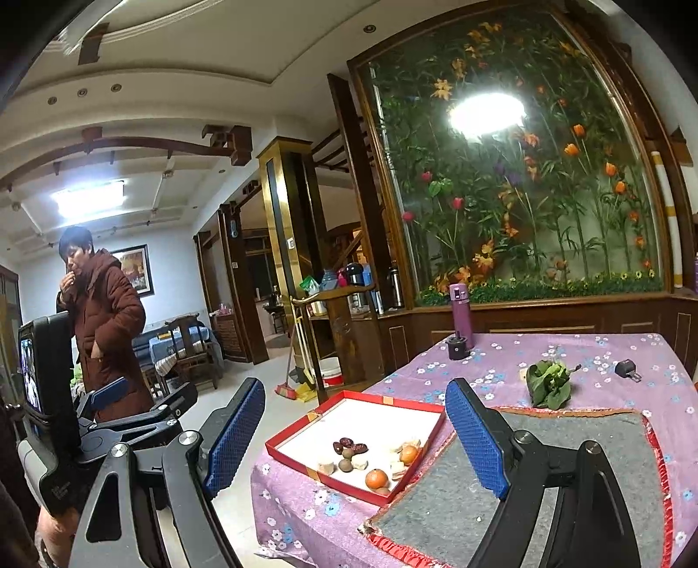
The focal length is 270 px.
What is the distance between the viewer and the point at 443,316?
1.712m

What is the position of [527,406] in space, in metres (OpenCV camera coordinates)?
(0.369, 0.197, 0.447)

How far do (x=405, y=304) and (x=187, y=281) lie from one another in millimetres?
4918

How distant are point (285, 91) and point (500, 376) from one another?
2.850 meters

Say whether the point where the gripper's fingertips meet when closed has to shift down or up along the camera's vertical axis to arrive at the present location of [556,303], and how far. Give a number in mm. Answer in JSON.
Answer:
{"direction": "up", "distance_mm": 79}

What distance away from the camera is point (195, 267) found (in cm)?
505.8

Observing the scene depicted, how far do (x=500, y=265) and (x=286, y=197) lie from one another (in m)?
1.988

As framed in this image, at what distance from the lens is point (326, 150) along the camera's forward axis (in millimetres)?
3706

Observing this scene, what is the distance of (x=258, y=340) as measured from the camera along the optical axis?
4086 millimetres

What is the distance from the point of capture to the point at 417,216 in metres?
1.753

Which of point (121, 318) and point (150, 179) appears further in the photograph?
point (150, 179)

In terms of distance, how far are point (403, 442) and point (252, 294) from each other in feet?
13.299

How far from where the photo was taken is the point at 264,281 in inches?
223.79

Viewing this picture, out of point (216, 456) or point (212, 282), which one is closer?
point (216, 456)

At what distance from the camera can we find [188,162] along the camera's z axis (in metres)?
2.721

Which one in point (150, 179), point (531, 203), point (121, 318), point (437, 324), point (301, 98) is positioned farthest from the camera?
point (150, 179)

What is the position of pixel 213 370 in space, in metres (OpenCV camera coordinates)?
(-1.888, 0.807, 3.294)

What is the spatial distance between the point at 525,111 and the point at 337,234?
530.8 cm

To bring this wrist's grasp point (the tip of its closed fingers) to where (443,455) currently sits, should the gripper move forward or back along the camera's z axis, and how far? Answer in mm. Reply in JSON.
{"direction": "forward", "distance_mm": 258}

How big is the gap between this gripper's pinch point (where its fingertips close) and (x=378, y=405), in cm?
51.4

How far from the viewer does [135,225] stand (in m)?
3.846

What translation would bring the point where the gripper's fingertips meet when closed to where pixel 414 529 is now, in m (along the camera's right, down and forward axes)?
(0.079, 0.234, 0.116)

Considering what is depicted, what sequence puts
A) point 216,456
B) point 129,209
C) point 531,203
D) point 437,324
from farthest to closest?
point 129,209 > point 437,324 > point 531,203 > point 216,456

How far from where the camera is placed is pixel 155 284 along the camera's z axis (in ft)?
14.455

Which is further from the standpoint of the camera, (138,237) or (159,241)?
(159,241)

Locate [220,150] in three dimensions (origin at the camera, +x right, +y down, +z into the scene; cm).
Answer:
(-124.8, -155.0, 202.9)

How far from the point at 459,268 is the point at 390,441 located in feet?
4.688
